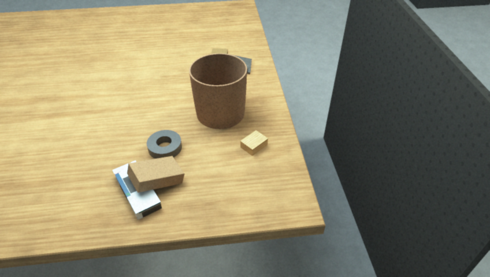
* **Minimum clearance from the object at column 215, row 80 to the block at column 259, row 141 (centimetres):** 5.6 centimetres
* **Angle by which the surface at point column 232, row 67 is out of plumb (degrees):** 1 degree
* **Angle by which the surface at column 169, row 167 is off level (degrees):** 19 degrees
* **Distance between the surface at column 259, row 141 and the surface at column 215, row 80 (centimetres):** 19.9 centimetres
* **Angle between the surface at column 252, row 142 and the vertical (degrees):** 90 degrees
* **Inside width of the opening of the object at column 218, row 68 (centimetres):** 11.6 centimetres
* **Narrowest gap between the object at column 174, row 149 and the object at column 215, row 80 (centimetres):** 6.7 centimetres
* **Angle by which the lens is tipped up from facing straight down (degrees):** 46 degrees
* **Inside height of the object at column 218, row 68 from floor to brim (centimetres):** 11.5 centimetres
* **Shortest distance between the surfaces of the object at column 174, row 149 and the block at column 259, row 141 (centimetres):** 12.4 centimetres
